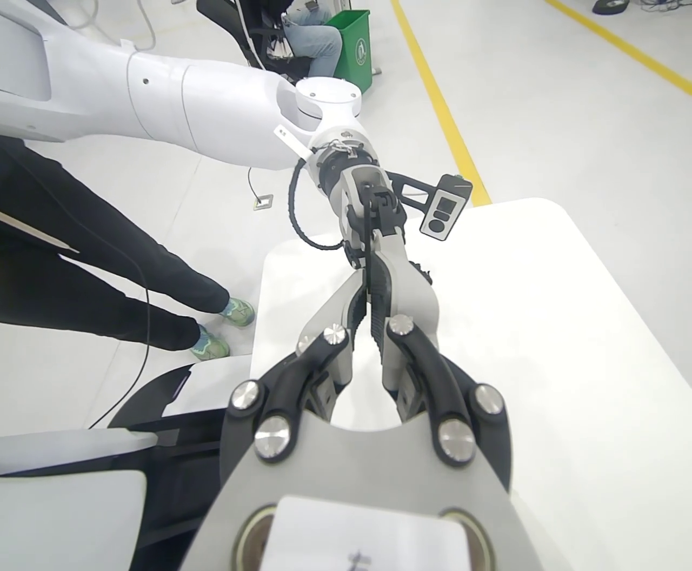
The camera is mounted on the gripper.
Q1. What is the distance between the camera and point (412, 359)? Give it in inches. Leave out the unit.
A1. 3

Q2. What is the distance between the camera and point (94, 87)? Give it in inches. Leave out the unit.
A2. 9

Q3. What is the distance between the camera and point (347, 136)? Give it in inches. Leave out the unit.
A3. 9

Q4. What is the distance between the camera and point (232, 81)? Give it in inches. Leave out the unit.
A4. 9

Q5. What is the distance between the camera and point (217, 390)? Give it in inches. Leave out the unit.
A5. 27

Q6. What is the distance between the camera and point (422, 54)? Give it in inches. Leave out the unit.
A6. 88

